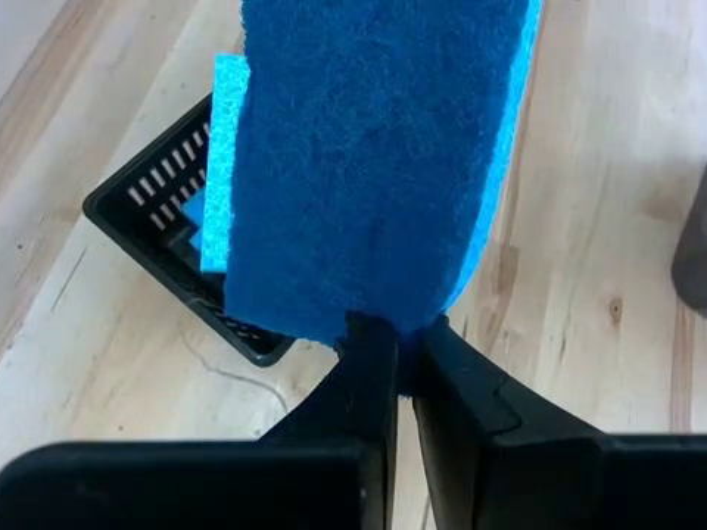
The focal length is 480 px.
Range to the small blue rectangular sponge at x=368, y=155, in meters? around 0.097 meters
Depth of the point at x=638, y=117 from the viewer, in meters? around 0.320 meters
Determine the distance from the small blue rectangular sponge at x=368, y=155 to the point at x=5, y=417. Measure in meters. around 0.239 meters
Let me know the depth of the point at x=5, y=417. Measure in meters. around 0.234 meters
